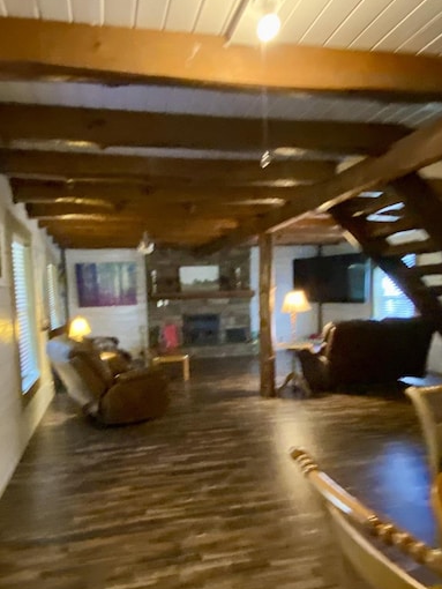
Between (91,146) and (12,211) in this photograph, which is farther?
(12,211)

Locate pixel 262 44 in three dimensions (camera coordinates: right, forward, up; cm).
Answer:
(17, 212, 109)

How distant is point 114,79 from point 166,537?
7.50 ft

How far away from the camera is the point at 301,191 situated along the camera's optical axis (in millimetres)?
4590

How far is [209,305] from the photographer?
939 centimetres

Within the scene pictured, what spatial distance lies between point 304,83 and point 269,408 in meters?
3.74

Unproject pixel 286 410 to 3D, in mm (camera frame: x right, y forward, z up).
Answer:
(728, 5036, -1330)

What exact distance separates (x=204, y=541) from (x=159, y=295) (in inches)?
270

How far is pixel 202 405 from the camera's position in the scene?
529cm

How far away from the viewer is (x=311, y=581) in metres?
2.00

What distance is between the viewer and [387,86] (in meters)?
2.30

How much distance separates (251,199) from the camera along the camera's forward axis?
15.7ft

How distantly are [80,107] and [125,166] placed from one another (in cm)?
85

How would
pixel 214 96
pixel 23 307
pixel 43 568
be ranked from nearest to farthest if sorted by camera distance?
pixel 43 568, pixel 214 96, pixel 23 307

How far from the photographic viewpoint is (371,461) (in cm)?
348

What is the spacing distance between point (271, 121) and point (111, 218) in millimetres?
3037

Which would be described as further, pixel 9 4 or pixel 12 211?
pixel 12 211

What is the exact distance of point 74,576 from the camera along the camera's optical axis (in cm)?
199

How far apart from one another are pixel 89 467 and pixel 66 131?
96.4 inches

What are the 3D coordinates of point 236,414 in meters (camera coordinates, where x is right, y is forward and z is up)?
(0.15, 4.93, -1.35)

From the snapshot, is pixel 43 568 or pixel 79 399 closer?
pixel 43 568

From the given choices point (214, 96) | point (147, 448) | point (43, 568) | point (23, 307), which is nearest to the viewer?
point (43, 568)

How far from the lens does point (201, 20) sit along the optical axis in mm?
1947
